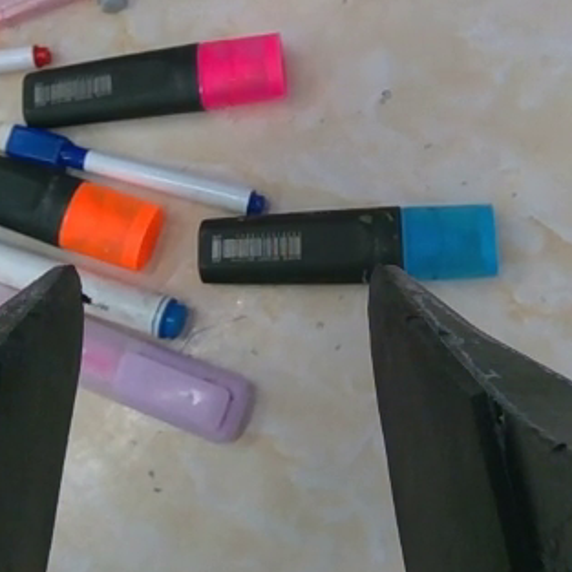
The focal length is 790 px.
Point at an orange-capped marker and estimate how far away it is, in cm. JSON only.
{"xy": [61, 209], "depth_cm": 29.5}
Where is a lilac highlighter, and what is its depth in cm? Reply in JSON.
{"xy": [147, 377], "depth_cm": 27.3}
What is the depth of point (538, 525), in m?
0.067
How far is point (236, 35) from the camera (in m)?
0.322
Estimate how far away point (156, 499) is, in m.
0.279
